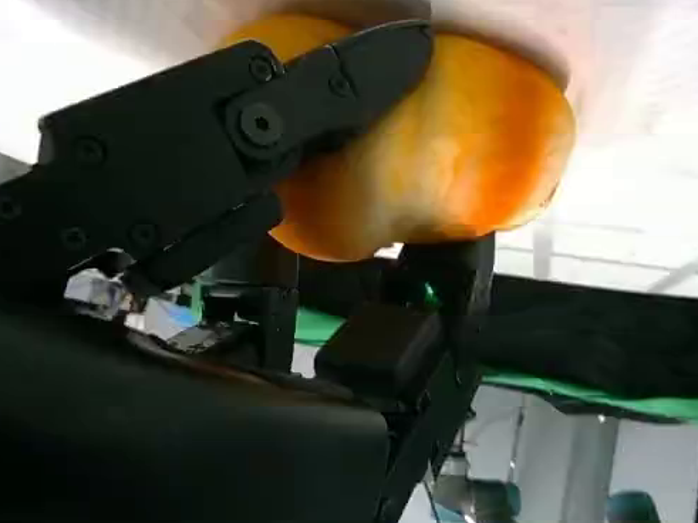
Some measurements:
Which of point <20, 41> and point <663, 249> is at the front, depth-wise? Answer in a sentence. From the camera's viewpoint, the closer of point <20, 41> and point <663, 249> is point <20, 41>.
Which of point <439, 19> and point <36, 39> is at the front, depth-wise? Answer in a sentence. From the camera's viewpoint, the closer of point <439, 19> and point <36, 39> is point <439, 19>.
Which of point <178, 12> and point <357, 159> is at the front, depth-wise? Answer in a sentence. From the camera's viewpoint, the closer of point <178, 12> and point <357, 159> is point <357, 159>.
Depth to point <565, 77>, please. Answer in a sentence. From the lens, point <565, 77> is about 5.4 inches away.
